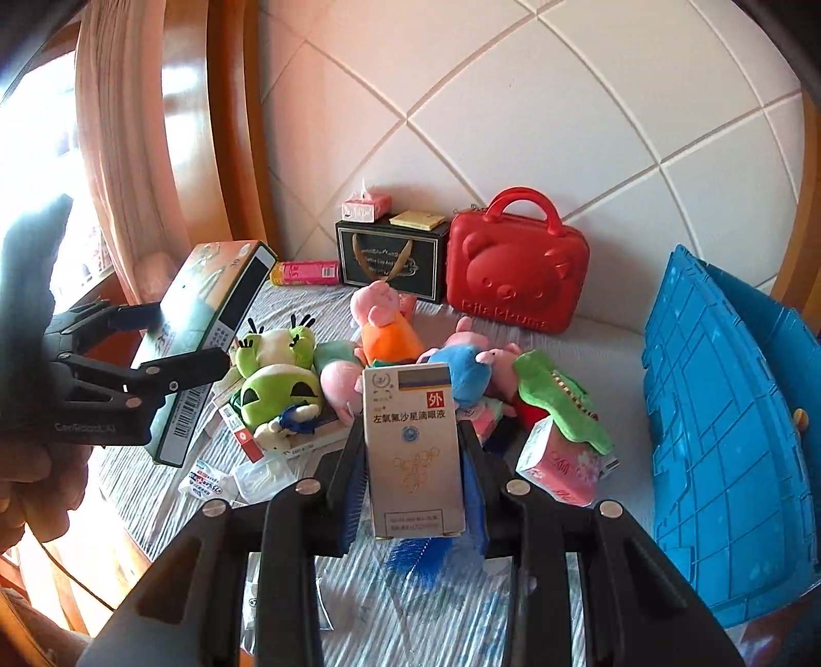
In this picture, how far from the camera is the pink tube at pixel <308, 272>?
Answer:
32.4 in
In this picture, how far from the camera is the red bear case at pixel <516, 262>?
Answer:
22.8 in
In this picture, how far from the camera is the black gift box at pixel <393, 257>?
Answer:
28.9 in
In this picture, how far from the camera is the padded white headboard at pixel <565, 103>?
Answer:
18.1 in
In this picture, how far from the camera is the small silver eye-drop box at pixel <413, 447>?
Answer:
4.0 in
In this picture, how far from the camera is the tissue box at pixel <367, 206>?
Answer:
26.7 in
